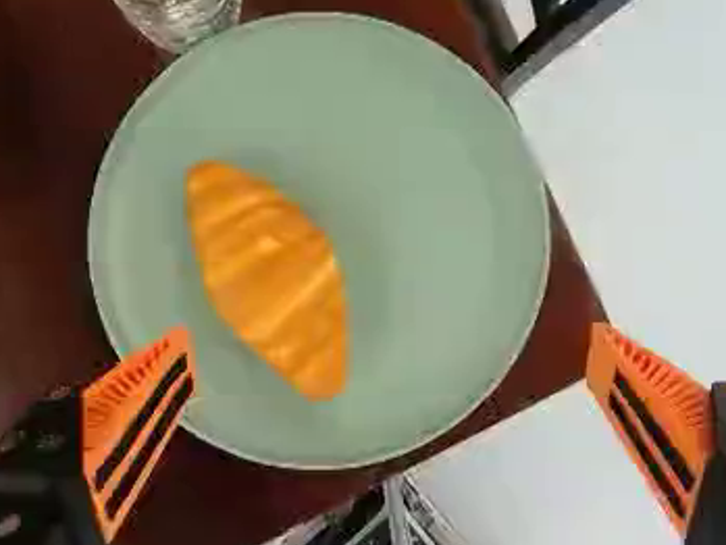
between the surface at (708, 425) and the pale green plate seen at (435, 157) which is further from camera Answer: the pale green plate seen at (435, 157)
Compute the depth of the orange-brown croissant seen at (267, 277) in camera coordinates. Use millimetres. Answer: around 254 mm
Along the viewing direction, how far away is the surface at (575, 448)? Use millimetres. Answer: around 1072 mm
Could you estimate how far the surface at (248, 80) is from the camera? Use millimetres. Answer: around 277 mm
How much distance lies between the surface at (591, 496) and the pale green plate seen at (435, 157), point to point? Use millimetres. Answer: around 1058 mm
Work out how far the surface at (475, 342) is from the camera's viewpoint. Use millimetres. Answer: around 289 mm
